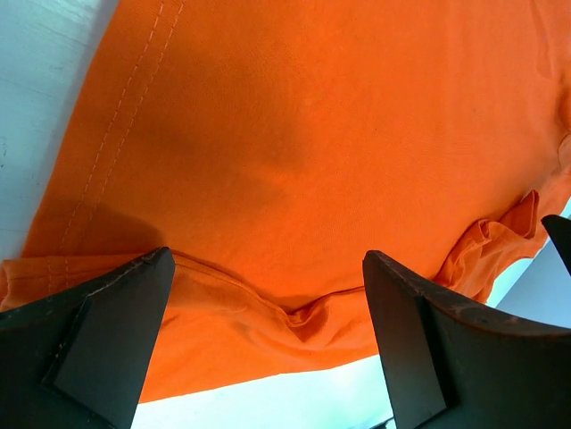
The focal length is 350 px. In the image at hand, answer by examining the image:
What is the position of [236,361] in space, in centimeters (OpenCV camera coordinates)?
(-2.8, 9.7, 23.5)

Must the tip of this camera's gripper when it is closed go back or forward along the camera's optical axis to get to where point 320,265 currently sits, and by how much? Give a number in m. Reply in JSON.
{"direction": "forward", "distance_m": 0.084}

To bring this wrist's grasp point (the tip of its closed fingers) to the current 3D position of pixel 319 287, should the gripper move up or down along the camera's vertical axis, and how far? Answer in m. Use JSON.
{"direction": "down", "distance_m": 0.032}

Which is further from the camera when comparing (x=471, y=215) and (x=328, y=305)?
(x=471, y=215)

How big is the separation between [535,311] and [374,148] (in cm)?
70.8

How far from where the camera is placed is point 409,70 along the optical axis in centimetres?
18.3

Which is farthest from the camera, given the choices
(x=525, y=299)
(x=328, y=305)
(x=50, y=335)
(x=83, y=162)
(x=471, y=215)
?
(x=525, y=299)

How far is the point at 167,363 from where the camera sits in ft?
0.635

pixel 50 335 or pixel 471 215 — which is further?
pixel 471 215

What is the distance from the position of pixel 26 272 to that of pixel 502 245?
0.423 meters

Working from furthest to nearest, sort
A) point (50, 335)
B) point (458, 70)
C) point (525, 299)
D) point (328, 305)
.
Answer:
point (525, 299) > point (328, 305) > point (458, 70) > point (50, 335)

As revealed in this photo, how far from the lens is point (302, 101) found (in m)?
0.153

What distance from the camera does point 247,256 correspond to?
18.6 centimetres

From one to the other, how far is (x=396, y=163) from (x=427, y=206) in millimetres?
76

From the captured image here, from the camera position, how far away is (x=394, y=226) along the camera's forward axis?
266mm

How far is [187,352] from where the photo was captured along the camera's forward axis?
0.654 feet

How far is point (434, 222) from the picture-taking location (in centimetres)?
30.2

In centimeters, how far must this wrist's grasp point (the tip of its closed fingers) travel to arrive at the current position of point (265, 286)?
6.5

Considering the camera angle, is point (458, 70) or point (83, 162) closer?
point (83, 162)

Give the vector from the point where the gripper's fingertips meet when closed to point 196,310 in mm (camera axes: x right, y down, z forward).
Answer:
(-37, 31, 29)

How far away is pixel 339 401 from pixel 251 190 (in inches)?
14.93

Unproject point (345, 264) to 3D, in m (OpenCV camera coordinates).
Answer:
(0.048, 0.033, 0.252)

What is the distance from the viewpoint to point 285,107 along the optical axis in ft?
0.490

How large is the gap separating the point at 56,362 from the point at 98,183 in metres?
0.067

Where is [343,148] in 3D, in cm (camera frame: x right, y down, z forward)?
(3.4, -3.6, 18.5)

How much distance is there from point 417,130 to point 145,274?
0.587 feet

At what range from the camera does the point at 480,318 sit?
75 mm
